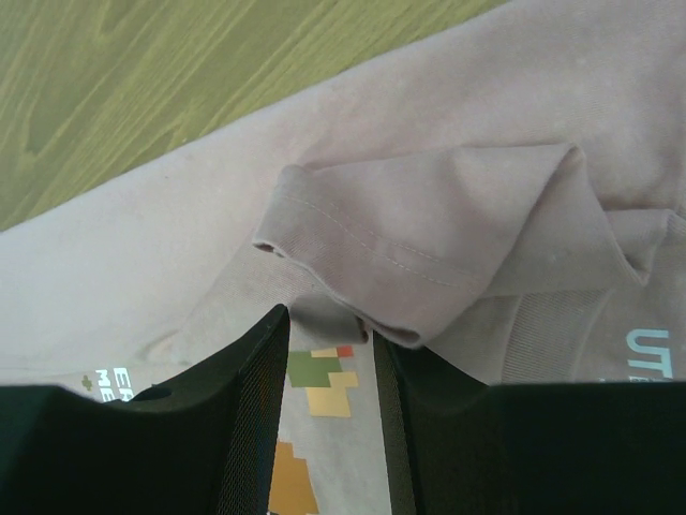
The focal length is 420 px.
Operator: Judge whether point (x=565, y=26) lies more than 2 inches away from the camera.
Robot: yes
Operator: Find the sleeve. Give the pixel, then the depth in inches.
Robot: (x=429, y=236), 5.2 inches
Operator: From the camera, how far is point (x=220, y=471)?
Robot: 2.7 inches
